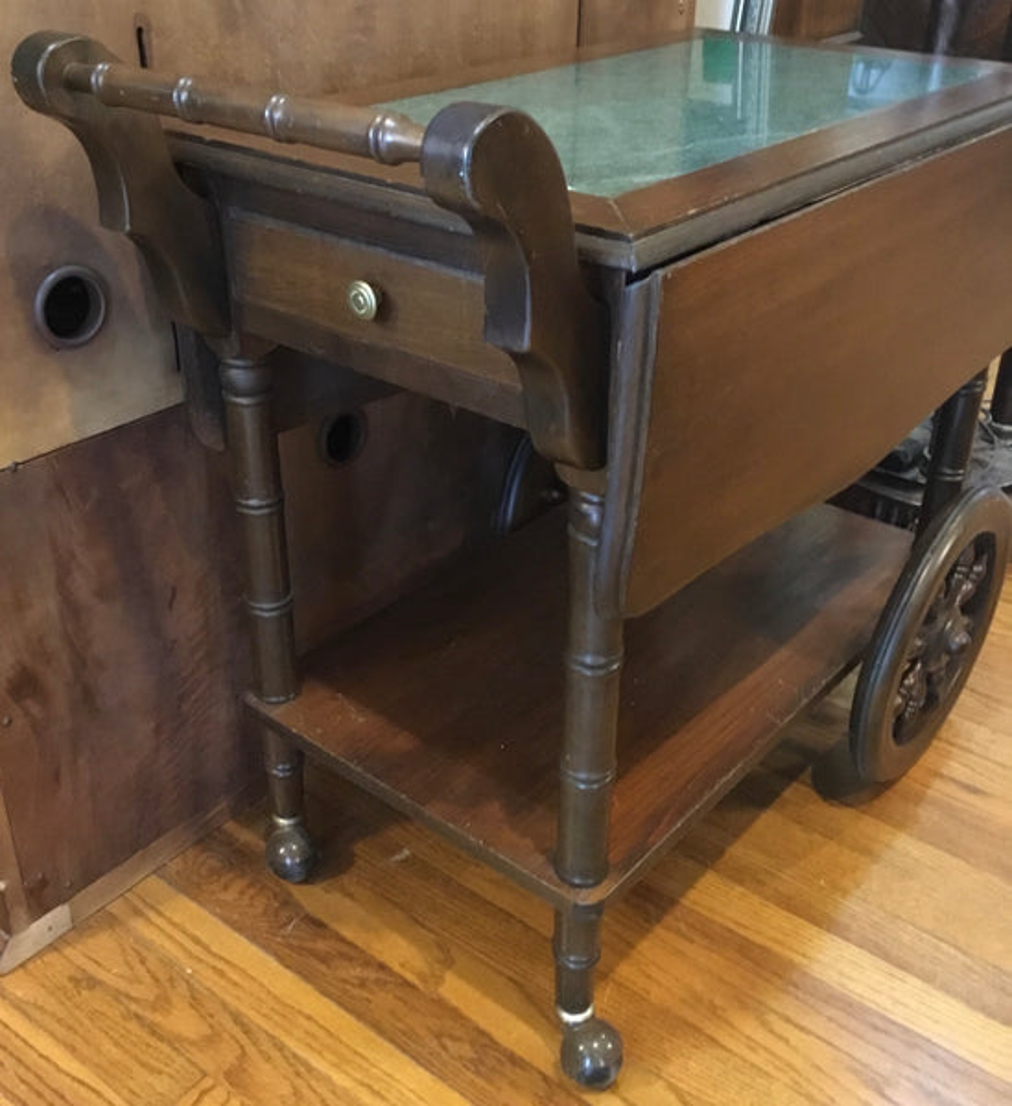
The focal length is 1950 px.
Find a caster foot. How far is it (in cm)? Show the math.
Position in the image: (592, 1053)
Opposite edges: (587, 1020), (598, 1090)
Apparent span = √((598 - 587)² + (1090 - 1020)²) = 71 px
Actual span ≈ 6.2 cm
Distance from the camera = focal length × actual span / apparent span = 1950 × 6.2 / 71 = 170.3 cm
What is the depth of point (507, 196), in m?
1.281
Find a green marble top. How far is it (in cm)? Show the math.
Position in the image: (695, 105)
Opposite edges: (391, 105), (988, 67)
Apparent span = √((988 - 391)² + (105 - 67)²) = 598 px
Actual span ≈ 52.0 cm
Distance from the camera = focal length × actual span / apparent span = 1950 × 52.0 / 598 = 169.6 cm
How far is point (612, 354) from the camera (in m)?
1.372
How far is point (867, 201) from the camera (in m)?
1.515
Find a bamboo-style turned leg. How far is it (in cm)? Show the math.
Position in the image: (587, 799)
Opposite edges: (581, 1081), (587, 494)
Apparent span = √((587 - 581)² + (1081 - 494)²) = 587 px
Actual span ≈ 47.8 cm
Distance from the camera = focal length × actual span / apparent span = 1950 × 47.8 / 587 = 158.8 cm
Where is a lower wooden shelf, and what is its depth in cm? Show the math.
Position in the image: (502, 690)
Opposite edges: (314, 756), (878, 612)
Apparent span = √((878 - 314)² + (756 - 612)²) = 582 px
Actual span ≈ 56.2 cm
Distance from the camera = focal length × actual span / apparent span = 1950 × 56.2 / 582 = 188.3 cm
